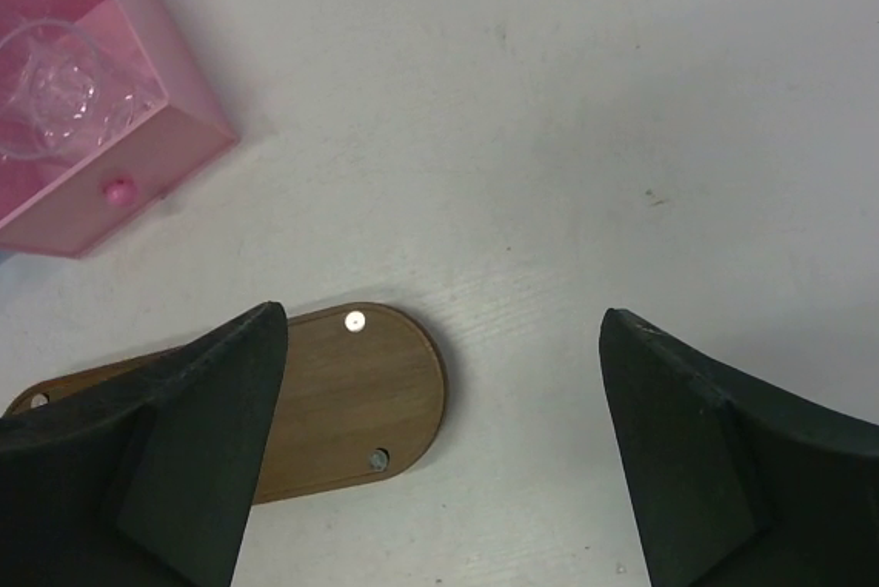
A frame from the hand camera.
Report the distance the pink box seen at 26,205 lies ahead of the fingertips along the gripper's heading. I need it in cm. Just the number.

16.0

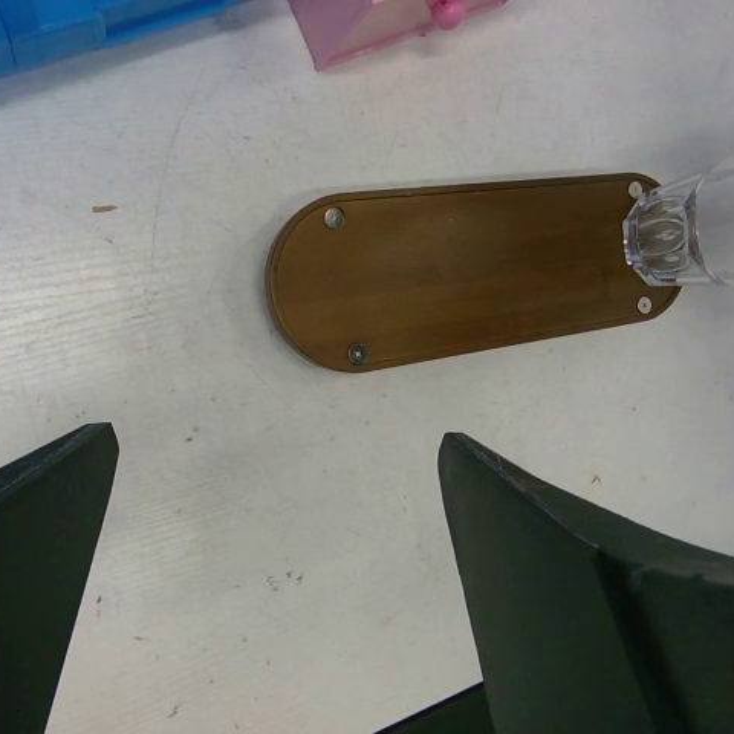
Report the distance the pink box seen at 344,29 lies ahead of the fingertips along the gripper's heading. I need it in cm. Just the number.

25.6

